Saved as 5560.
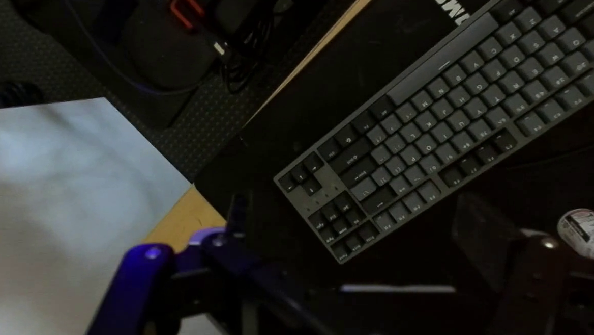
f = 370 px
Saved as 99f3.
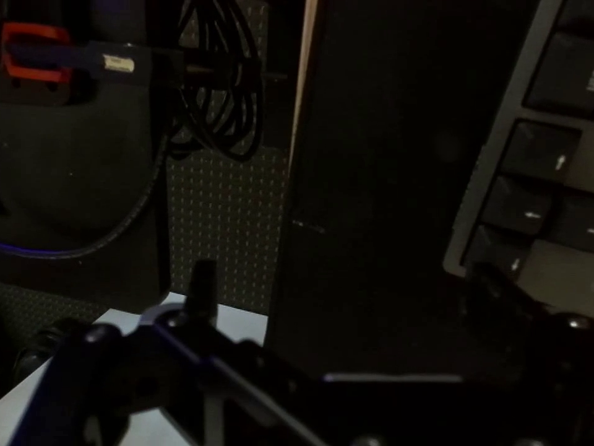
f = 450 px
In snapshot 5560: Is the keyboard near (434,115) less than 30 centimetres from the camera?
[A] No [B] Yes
[A] No
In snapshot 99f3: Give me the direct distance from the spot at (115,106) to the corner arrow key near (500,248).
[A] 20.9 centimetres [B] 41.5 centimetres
[A] 20.9 centimetres
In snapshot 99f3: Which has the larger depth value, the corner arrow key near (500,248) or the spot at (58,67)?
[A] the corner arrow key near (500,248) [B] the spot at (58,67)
[B] the spot at (58,67)
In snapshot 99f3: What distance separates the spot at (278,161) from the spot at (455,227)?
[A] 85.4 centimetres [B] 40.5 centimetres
[A] 85.4 centimetres
